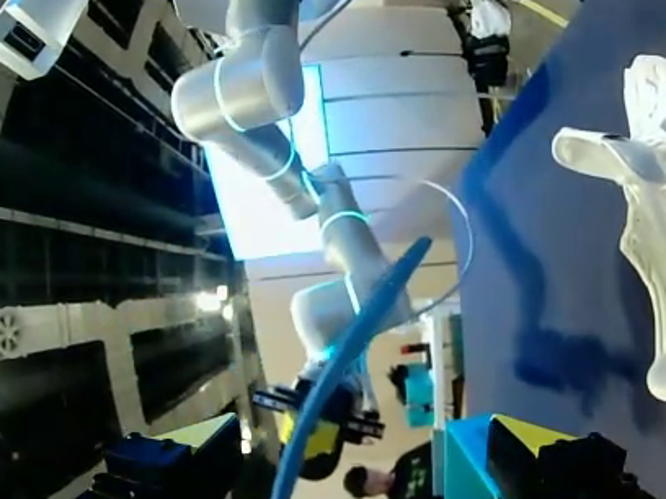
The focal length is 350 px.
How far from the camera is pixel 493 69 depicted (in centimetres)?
193.1

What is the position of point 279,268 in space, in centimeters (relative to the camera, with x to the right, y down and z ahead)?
(-38.1, 13.0, 245.8)

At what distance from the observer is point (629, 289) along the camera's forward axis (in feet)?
0.934

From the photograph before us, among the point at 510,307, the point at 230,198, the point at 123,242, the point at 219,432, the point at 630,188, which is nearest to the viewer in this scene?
the point at 219,432

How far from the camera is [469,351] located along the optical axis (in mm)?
946

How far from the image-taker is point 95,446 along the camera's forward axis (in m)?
2.679

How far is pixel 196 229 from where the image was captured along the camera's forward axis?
5.113 m

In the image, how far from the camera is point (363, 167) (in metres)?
2.323

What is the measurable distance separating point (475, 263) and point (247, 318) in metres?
5.117

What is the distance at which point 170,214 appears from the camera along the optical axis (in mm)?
4610

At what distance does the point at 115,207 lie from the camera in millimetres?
3628

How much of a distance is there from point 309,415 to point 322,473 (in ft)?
0.588

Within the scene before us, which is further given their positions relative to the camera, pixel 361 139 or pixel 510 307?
pixel 361 139

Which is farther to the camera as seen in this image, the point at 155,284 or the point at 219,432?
the point at 155,284

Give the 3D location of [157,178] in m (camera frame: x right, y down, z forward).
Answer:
(-2.480, -1.052, 4.376)

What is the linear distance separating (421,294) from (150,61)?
16.189ft

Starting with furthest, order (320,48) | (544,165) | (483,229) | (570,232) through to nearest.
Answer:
(320,48)
(483,229)
(544,165)
(570,232)

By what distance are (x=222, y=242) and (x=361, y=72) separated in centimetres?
416.7

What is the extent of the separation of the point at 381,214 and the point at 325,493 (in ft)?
7.303

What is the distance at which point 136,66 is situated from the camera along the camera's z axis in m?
3.809

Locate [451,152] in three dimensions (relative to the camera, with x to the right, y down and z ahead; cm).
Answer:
(81.5, -70.3, 227.5)

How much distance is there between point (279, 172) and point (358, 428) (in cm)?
42.2

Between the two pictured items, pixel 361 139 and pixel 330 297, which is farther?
pixel 361 139
